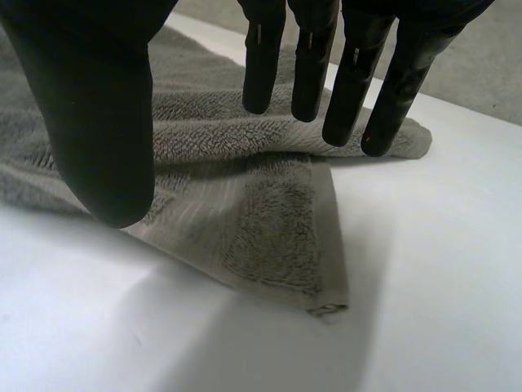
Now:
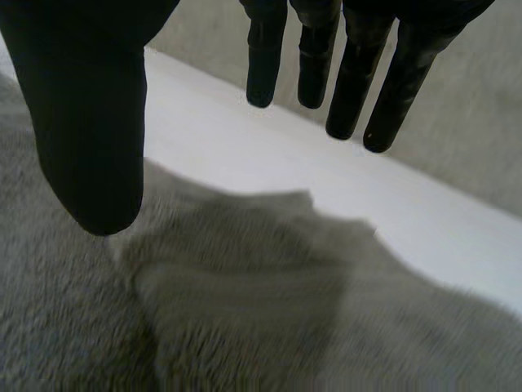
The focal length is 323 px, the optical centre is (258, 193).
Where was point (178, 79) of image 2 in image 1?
[192, 34]
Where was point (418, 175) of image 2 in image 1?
[419, 96]
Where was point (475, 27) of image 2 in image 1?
out of view
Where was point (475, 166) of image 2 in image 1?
[475, 79]
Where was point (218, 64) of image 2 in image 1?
[227, 15]
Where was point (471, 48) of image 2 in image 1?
out of view
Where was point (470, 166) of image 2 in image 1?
[470, 80]
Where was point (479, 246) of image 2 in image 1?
[471, 148]
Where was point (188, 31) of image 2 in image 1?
out of view
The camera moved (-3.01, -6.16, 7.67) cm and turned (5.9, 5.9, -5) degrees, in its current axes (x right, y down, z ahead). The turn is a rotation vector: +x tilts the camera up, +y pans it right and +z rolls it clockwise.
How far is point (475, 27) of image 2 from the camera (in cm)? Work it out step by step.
Same point in image 1: out of view, so can't triangulate
Depth ≈ 47.6 cm
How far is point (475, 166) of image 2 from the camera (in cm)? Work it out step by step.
Same point in image 1: (475, 79)
Lens distortion: small
With the camera's turn undone = (475, 79) rotated by (-5.9, -5.9, 5) degrees = (432, 137)
Disparity in x = 432 − 475 = -43 px
Pixels from centre = 432 − 258 = 174 px
Depth = (focal length × move right − pixels from centre × move ahead) / disparity = (323 × (-3.01) − 174 × 7.67) / (-43) = (-972.23 − 1334.58) / (-43) = -2306.81 / (-43) = 53.6 cm
